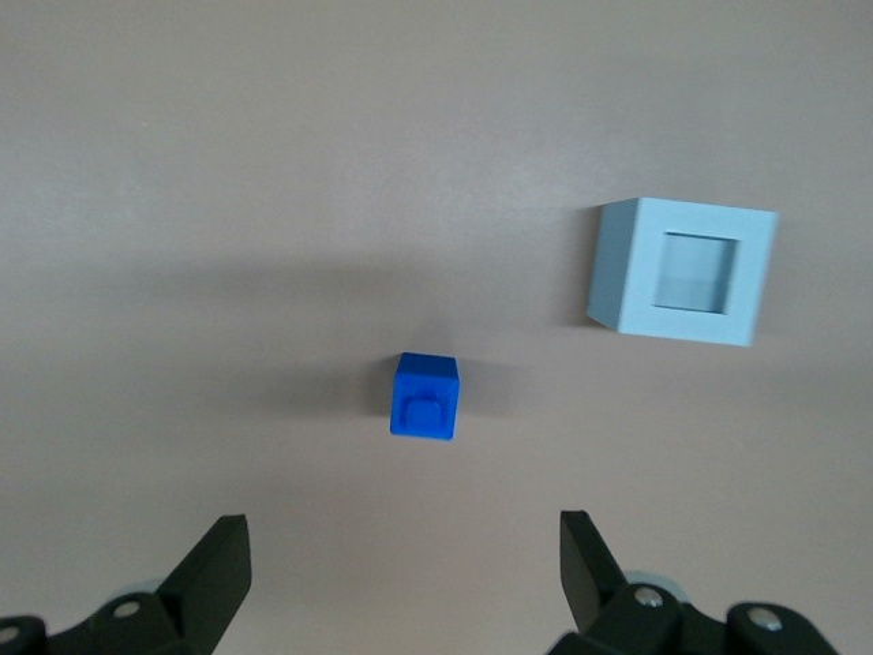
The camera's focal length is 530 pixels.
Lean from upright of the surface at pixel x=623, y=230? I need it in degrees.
0°
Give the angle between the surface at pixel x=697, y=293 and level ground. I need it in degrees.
6°
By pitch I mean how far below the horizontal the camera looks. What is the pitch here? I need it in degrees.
80°
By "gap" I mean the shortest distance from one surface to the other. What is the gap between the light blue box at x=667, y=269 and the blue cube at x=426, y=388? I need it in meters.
0.109 meters
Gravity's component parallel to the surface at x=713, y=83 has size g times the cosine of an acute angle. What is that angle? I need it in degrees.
90°
